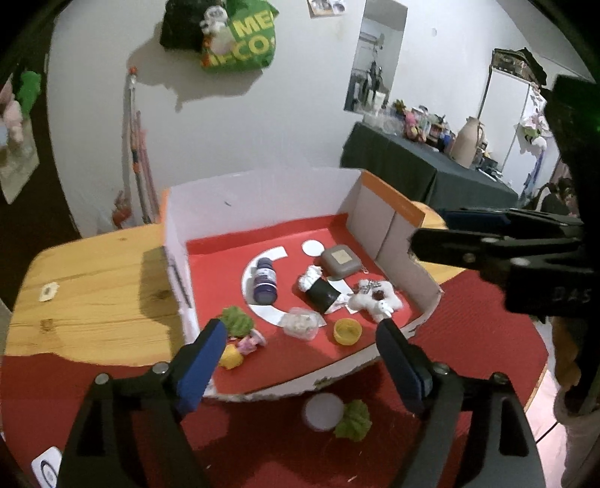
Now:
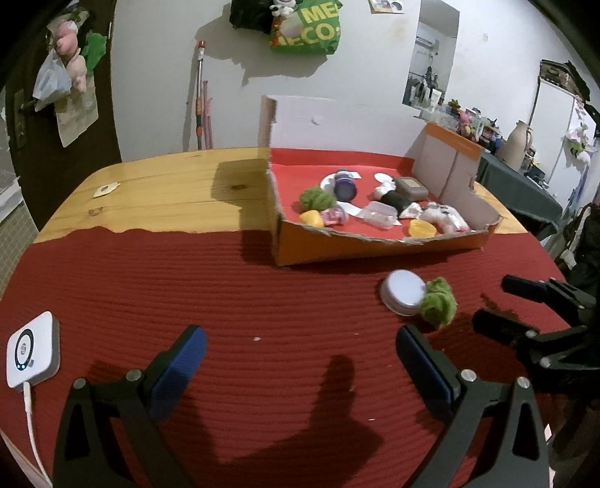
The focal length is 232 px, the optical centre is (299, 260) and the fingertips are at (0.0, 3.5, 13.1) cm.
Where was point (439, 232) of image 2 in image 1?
[368, 324]
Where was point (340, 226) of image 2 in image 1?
[259, 352]
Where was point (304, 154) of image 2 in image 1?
[223, 239]
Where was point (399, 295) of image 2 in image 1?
[315, 423]
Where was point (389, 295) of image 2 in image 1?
[307, 423]
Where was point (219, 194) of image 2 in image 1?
[147, 307]
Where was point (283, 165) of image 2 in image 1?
[202, 255]
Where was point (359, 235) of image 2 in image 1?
[273, 393]
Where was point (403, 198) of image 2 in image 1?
[330, 290]
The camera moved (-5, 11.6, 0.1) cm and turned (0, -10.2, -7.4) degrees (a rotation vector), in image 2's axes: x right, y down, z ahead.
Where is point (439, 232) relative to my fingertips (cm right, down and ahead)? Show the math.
Same point in image 1: (368, 324)
Lens distortion: too large to triangulate
Depth by eye ≈ 23.9 cm
Right of the camera ≈ 16.7 cm
Down from the camera ≈ -3.4 cm
From the fingertips = (right, down, depth) − fingertips = (16.7, -3.4, 23.9) − (0.0, 3.5, 13.1) = (16.7, -6.9, 10.8) cm
Between the fingers? no
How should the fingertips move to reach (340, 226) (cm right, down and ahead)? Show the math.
Same point in image 1: (259, 352)
Lens distortion: small
With the camera's turn undone = (259, 352) rotated by (0, 10.2, 7.4) degrees = (289, 347)
Shift in y = 347 − 226 = 121 px
Pixels from centre = 347 − 260 = 87 px
Depth = (focal length × move down − pixels from centre × move ahead) ÷ shift = (232 × 11.6 − 87 × 0.1) ÷ 121 = (2691.2 − 8.7) ÷ 121 = 2682.5 ÷ 121 = 22.2 cm
Right of the camera = (x − centre x) × depth ÷ focal length = (340 − 299) × 22.2 ÷ 232 = 3.9 cm
Down from the camera = (y − centre y) × depth ÷ focal length = (226 − 260) × 22.2 ÷ 232 = -3.3 cm
From the fingertips = (right, down, depth) − fingertips = (3.9, -3.3, 22.2) − (0.0, 3.5, 13.1) = (3.9, -6.8, 9.1) cm
Between the fingers? no
